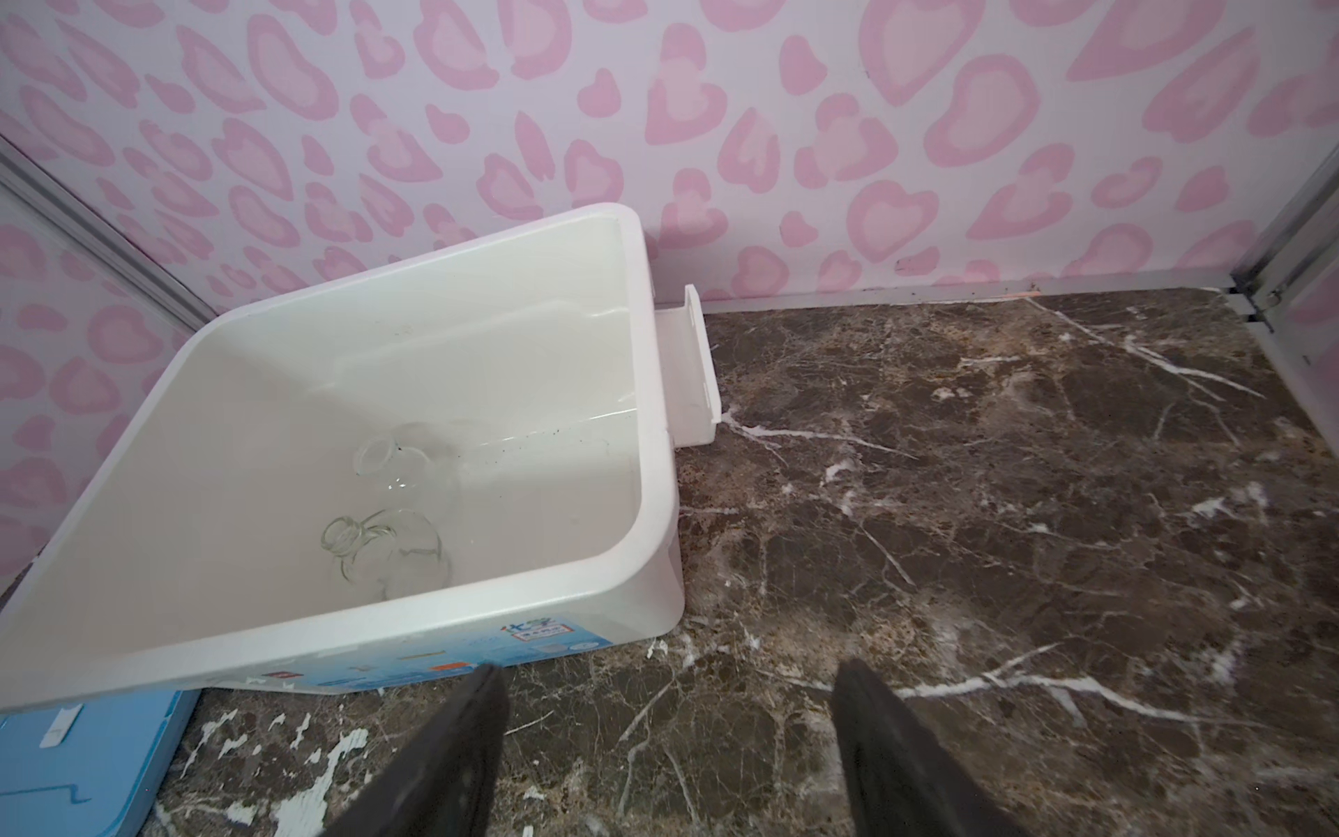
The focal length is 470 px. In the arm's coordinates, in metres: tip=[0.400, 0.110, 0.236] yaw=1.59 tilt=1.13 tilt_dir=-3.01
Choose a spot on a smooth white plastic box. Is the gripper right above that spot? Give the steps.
Smooth white plastic box: at (504, 344)
Where the gripper would land: (750, 758)
Error right in the image ≈ -0.150 m
Error up in the image ≈ 0.243 m
Image right, in the arm's axes = (cos(yaw), sin(yaw)) = (cos(1.59), sin(1.59)) = (-0.019, 1.000)
Image up, in the arm's axes = (-sin(yaw), cos(yaw)) = (-1.000, -0.019)
Move = error right × image right + error up × image up = -0.150 × (-0.019, 1.000) + 0.243 × (-1.000, -0.019) = (-0.240, -0.155) m
Target = tip + move = (0.400, 0.110) + (-0.240, -0.155) = (0.160, -0.045) m
Distance to move = √((-0.240)² + (-0.155)²) = 0.286 m
Lined up (within 0.02 m)? 0.286 ≥ 0.02, so no
